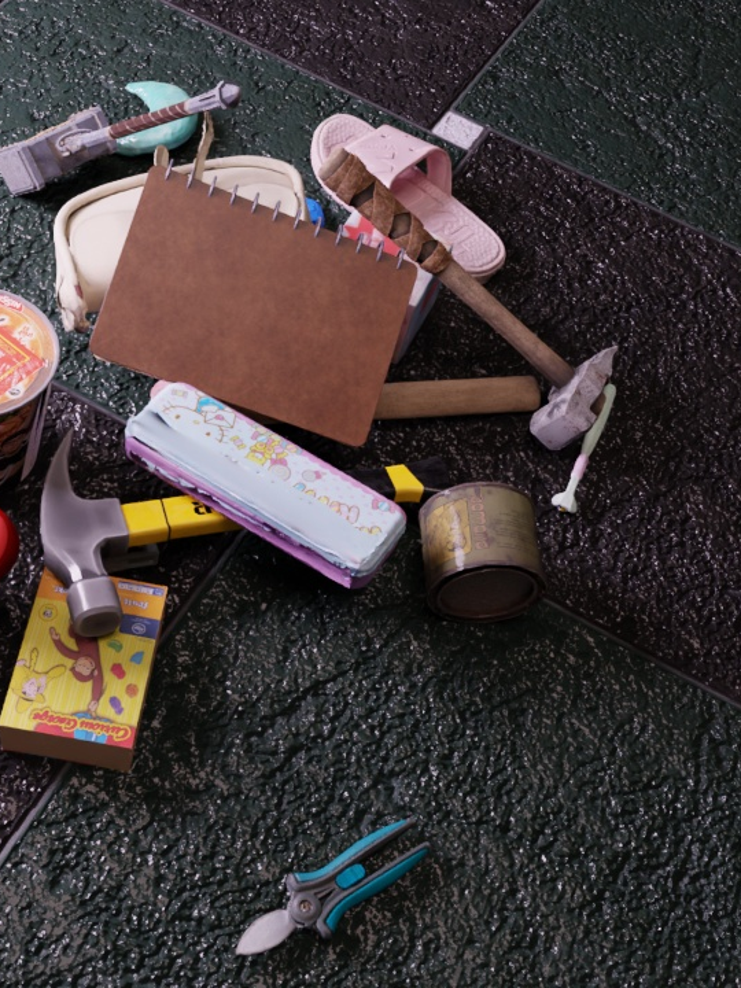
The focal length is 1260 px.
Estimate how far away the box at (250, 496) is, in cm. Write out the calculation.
Edges: (140, 409), (388, 556)
Physical size ≈ 21.0 cm
Size in the image = sqrt((388 - 140)^2 + (556 - 409)^2) = 288 px
Depth = focal length * physical size / size in the image = 1260 * 21.0 / 288 = 91.9 cm
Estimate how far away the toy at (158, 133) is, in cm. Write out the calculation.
Edges: (117, 139), (188, 138)
Physical size ≈ 6.9 cm
Size in the image = sqrt((188 - 117)^2 + (139 - 138)^2) = 71 px
Depth = focal length * physical size / size in the image = 1260 * 6.9 / 71 = 122.5 cm
